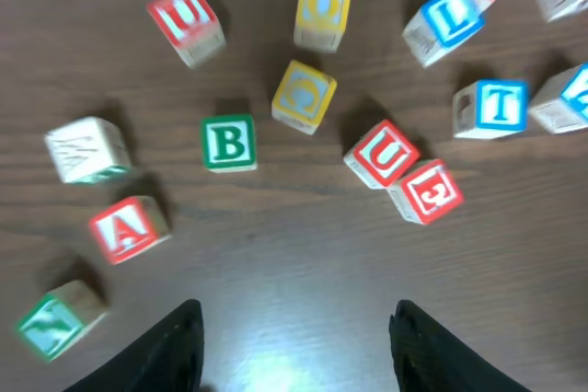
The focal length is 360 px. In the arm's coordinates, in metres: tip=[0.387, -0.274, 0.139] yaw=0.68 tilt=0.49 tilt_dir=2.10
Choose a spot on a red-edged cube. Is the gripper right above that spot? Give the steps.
Red-edged cube: at (426, 194)
Spot straight below the gripper: (274, 253)
Gap right in the picture ~ 0.088 m
Gap up in the picture ~ 0.038 m
Picture right, in the arm's axes = (cos(yaw), sin(yaw)) = (cos(0.68), sin(0.68)) = (0.778, 0.629)
Picture up, in the arm's axes = (-sin(yaw), cos(yaw)) = (-0.629, 0.778)
Move = gap right * picture right + gap up * picture up = 0.088 * (0.778, 0.629) + 0.038 * (-0.629, 0.778) = (0.045, 0.085) m
Goal = tip + move = (0.387, -0.274) + (0.045, 0.085) = (0.432, -0.189) m
Distance to move = sqrt(0.045**2 + 0.085**2) = 0.096 m
Lined up (within 0.02 m)? 0.096 >= 0.02, so no
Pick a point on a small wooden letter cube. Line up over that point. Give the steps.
Small wooden letter cube: at (382, 157)
Spot straight below the gripper: (274, 253)
Gap right in the picture ~ 0.061 m
Gap up in the picture ~ 0.060 m
Picture right, in the arm's axes = (cos(yaw), sin(yaw)) = (cos(0.68), sin(0.68)) = (0.778, 0.629)
Picture up, in the arm's axes = (-sin(yaw), cos(yaw)) = (-0.629, 0.778)
Move = gap right * picture right + gap up * picture up = 0.061 * (0.778, 0.629) + 0.060 * (-0.629, 0.778) = (0.010, 0.085) m
Goal = tip + move = (0.387, -0.274) + (0.010, 0.085) = (0.397, -0.189) m
Distance to move = sqrt(0.010**2 + 0.085**2) = 0.086 m
Lined up already (within 0.02 m)? 0.086 >= 0.02, so no
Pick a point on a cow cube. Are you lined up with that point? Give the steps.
Cow cube: at (314, 24)
Spot straight below the gripper: (274, 253)
Gap right in the picture ~ 0.020 m
Gap up in the picture ~ 0.137 m
Picture right, in the arm's axes = (cos(yaw), sin(yaw)) = (cos(0.68), sin(0.68)) = (0.778, 0.629)
Picture up, in the arm's axes = (-sin(yaw), cos(yaw)) = (-0.629, 0.778)
Move = gap right * picture right + gap up * picture up = 0.020 * (0.778, 0.629) + 0.137 * (-0.629, 0.778) = (-0.071, 0.119) m
Goal = tip + move = (0.387, -0.274) + (-0.071, 0.119) = (0.316, -0.155) m
Distance to move = sqrt((-0.071)**2 + 0.119**2) = 0.139 m
Lined up (within 0.02 m)? 0.139 >= 0.02, so no
